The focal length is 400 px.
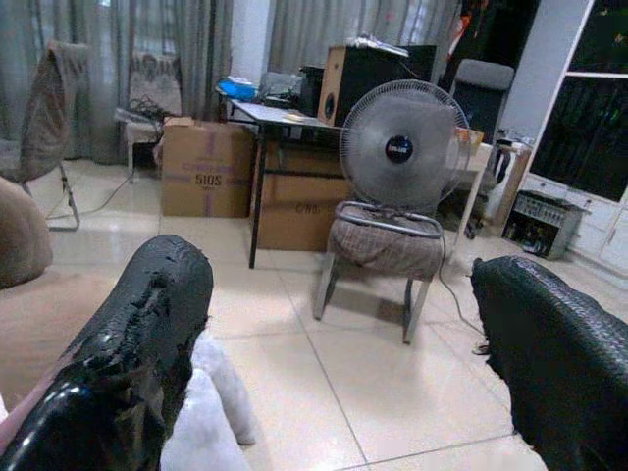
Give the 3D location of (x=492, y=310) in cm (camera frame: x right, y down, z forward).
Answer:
(4.2, 1.8, 9.2)

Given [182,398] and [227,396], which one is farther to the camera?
[227,396]

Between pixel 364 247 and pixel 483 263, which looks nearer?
pixel 483 263

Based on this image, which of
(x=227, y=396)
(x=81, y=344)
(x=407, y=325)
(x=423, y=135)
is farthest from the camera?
(x=407, y=325)

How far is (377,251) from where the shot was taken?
1.372 meters

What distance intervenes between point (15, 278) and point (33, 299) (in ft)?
0.357

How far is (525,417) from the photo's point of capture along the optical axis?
82 mm

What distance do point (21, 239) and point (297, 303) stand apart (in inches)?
38.85

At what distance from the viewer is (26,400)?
57mm

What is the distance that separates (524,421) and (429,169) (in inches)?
54.15

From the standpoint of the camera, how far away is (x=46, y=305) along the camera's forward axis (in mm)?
812

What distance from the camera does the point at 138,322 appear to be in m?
0.066

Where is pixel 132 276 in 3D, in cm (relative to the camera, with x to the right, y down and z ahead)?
(-3.4, 0.8, 7.6)

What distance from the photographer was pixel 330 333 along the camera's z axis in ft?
4.878

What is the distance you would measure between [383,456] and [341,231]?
2.279 feet

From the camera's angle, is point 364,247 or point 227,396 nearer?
point 227,396

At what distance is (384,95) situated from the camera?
1388 mm

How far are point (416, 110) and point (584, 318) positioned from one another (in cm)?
138.3

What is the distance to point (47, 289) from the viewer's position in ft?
2.889

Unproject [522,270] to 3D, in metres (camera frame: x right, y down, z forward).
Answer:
(0.043, 0.008, 0.081)

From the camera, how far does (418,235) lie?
4.557 feet

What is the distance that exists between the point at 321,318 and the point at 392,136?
2.398 ft

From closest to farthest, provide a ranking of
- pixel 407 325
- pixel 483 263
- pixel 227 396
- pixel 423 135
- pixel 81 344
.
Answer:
1. pixel 81 344
2. pixel 483 263
3. pixel 227 396
4. pixel 423 135
5. pixel 407 325
